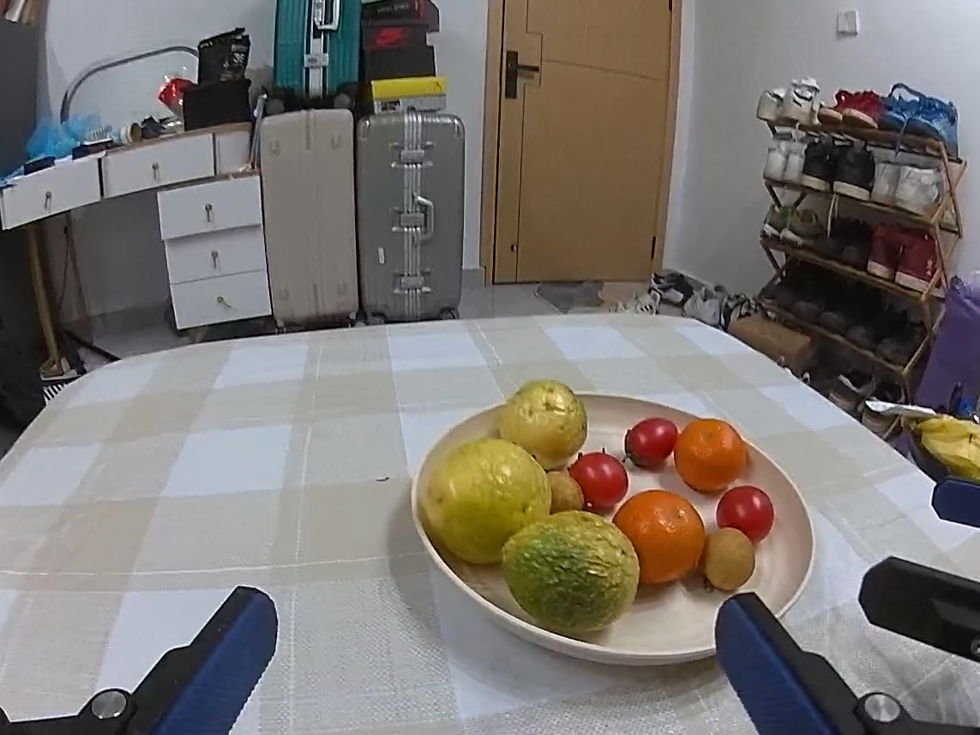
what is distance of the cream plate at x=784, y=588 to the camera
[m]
0.203 meters
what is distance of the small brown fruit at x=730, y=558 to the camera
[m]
0.208 meters
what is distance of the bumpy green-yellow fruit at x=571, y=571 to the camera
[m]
0.175 meters
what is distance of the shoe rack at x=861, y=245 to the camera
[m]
1.218 meters
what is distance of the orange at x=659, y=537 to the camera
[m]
0.203 meters
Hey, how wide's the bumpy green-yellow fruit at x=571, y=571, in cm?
4.7 centimeters
